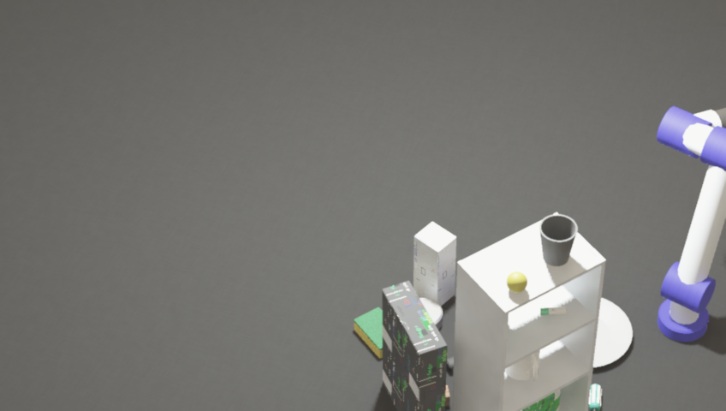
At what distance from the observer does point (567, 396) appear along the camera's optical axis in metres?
3.96

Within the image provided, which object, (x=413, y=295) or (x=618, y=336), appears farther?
(x=618, y=336)

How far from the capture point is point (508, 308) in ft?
11.56

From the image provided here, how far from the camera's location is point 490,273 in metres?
3.58

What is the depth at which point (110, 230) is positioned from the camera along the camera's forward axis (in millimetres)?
4352

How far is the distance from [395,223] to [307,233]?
0.20 meters

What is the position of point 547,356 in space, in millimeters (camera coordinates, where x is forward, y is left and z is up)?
(3858, -372, -305)

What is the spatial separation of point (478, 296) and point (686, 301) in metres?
0.64

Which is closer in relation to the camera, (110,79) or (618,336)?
(618,336)

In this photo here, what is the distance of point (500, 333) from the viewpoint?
357.1 cm

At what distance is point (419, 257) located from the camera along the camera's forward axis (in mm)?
4105

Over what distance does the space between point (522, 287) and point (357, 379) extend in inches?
24.95

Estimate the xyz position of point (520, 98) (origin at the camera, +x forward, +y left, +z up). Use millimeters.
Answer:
(4651, -382, 259)

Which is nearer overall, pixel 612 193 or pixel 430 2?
pixel 612 193

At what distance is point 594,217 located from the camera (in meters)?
4.37

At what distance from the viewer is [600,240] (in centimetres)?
431.6

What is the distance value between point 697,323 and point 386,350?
0.69m
